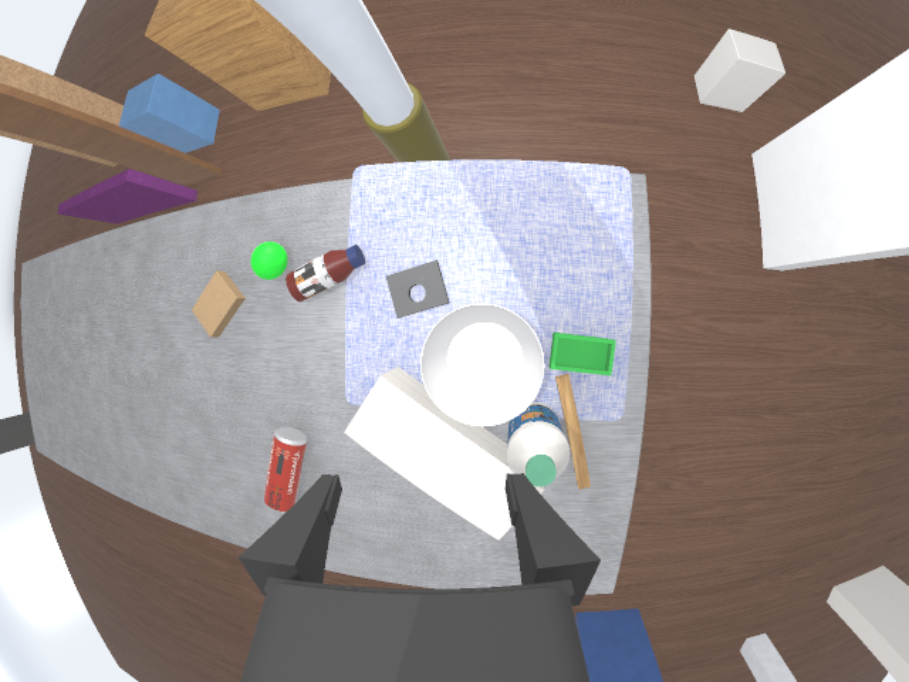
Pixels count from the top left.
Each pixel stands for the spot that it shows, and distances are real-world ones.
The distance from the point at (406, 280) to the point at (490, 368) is 161 mm.
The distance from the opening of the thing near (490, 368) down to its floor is 51 mm.
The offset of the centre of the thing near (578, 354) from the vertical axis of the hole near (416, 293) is 230 mm.
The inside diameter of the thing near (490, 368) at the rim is 145 mm.
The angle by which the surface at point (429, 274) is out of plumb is 90 degrees.
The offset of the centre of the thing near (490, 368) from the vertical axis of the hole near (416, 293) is 126 mm.
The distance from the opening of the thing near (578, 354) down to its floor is 20 mm.
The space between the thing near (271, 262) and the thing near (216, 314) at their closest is 57 mm.
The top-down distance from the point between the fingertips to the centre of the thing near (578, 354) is 123 mm.
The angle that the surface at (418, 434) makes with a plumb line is 90 degrees.
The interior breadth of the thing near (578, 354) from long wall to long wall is 36 mm.
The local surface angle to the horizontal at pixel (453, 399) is 63 degrees.
